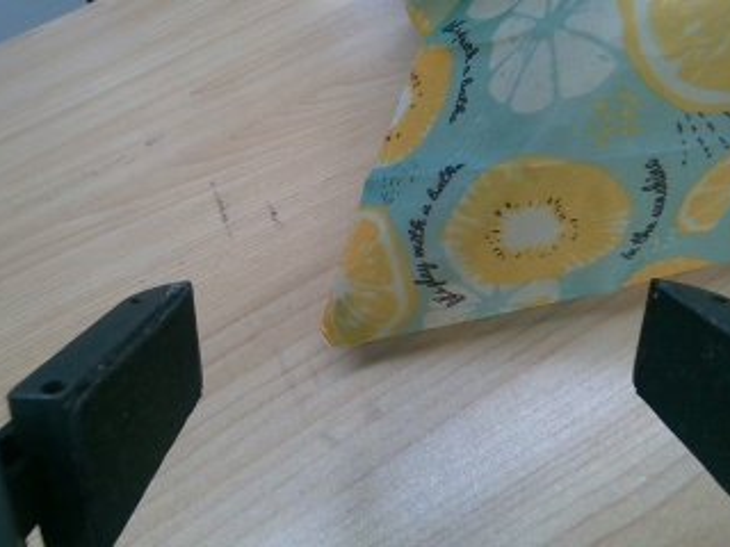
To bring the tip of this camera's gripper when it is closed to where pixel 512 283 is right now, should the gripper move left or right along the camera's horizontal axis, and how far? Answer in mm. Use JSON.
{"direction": "right", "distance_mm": 37}

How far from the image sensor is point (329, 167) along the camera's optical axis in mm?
229

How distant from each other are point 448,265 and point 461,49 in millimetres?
62

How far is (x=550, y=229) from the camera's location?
0.148m

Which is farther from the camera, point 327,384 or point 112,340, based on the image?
point 327,384

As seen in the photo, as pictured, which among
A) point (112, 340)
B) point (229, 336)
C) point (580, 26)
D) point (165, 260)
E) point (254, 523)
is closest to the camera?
point (112, 340)

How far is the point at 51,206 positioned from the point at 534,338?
0.245 meters

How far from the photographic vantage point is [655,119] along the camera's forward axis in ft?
0.444

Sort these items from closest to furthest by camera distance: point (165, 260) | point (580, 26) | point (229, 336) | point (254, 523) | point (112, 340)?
point (112, 340)
point (580, 26)
point (254, 523)
point (229, 336)
point (165, 260)

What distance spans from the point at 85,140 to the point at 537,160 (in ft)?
0.847

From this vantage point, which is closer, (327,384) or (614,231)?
(614,231)

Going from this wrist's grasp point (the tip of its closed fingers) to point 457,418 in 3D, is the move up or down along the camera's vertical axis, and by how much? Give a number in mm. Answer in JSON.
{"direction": "down", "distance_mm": 38}

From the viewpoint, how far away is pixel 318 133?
0.244 m

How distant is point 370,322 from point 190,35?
268 mm

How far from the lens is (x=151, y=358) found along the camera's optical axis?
7.6cm

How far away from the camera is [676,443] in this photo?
0.139 m

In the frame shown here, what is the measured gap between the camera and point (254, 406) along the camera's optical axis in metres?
0.172

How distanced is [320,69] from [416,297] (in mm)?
174

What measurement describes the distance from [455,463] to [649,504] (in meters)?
0.052

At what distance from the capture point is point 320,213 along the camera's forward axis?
21.5cm

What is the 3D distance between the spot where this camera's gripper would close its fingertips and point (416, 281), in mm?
41

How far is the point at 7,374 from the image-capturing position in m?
0.202

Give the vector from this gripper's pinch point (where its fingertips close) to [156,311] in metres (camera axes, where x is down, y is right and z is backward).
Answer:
(-0.001, -0.043, 0.033)

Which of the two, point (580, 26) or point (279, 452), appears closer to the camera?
point (580, 26)

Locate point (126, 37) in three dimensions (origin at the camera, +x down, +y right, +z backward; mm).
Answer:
(-165, -167, -343)

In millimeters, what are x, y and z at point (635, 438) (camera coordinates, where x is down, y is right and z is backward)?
(48, 78, -142)

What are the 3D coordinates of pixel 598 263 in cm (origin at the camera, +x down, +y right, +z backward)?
(-0.3, 7.3, -15.3)
